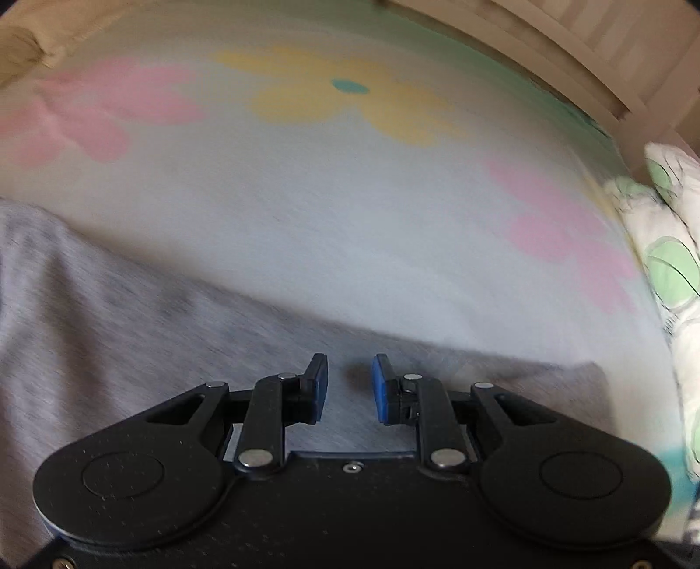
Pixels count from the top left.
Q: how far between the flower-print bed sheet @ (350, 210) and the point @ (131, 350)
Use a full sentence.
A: The distance of the flower-print bed sheet @ (350, 210) from the point @ (131, 350) is about 196 millimetres.
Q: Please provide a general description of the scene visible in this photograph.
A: A black gripper with two jaws is positioned above a grey piece of fabric lying on a pale sheet printed with large pink and yellow flowers. A slatted, light-coloured frame is visible at the upper right, and white fabric with green round shapes lies along the right side.
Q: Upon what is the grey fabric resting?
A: The grey fabric is resting on the pale sheet with the floral print.
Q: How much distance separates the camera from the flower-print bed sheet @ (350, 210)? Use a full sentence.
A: Along the camera's viewing axis, the flower-print bed sheet @ (350, 210) is 269 millimetres out.
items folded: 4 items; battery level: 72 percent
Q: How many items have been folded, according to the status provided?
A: According to the status provided, 4 items have been folded.
